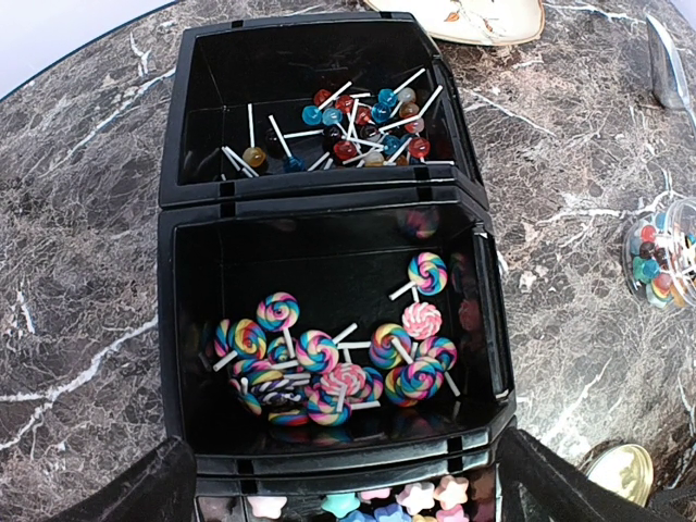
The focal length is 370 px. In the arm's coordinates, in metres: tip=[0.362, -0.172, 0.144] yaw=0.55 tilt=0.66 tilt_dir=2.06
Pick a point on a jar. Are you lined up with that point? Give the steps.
Jar: at (660, 241)
Spot straight below the gripper: (337, 407)
Offset right in the image ≈ 0.255 m
Offset up in the image ≈ 0.095 m
Image right, in the arm's axes = (cos(yaw), sin(yaw)) = (cos(0.55), sin(0.55)) = (0.853, 0.523)
Image up, in the arm's axes = (-sin(yaw), cos(yaw)) = (-0.523, 0.853)
Move = offset right × image right + offset up × image up = 0.255 × (0.853, 0.523) + 0.095 × (-0.523, 0.853) = (0.168, 0.214) m
New position = tip + move = (0.362, -0.172) + (0.168, 0.214) = (0.530, 0.042) m
Length of the move = √(0.168² + 0.214²) = 0.272 m
Lined up (within 0.02 m)? 0.272 ≥ 0.02, so no
